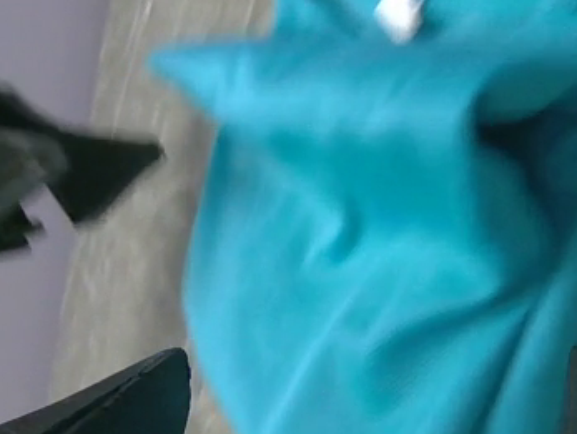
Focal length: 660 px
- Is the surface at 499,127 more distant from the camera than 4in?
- Yes
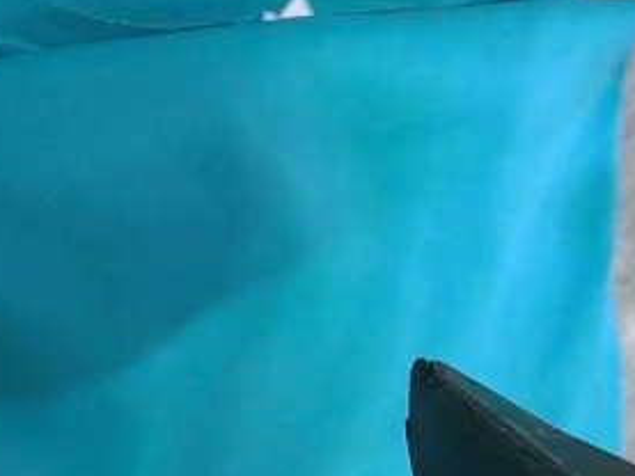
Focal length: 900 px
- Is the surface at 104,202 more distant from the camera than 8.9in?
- No
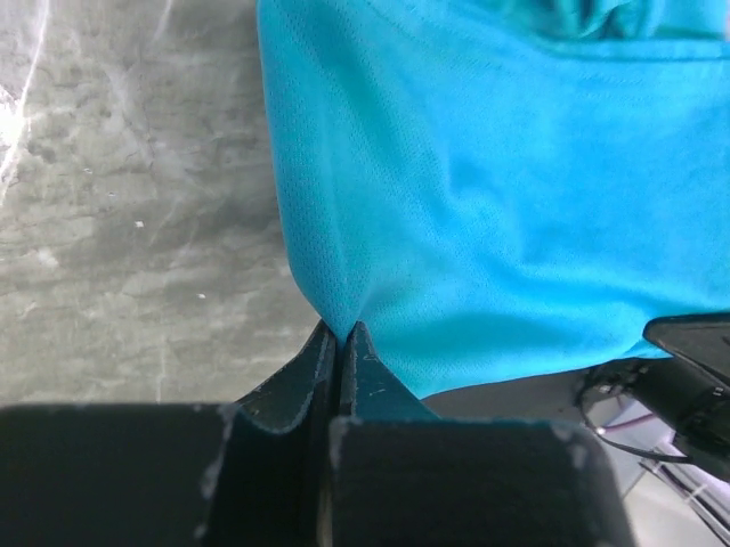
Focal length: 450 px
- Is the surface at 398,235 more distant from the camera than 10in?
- No
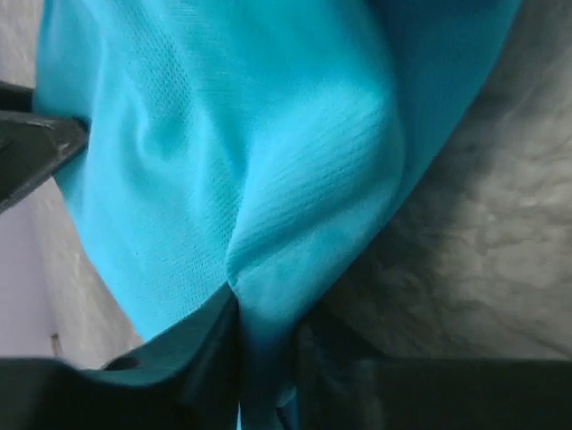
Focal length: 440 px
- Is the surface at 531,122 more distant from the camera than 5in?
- No
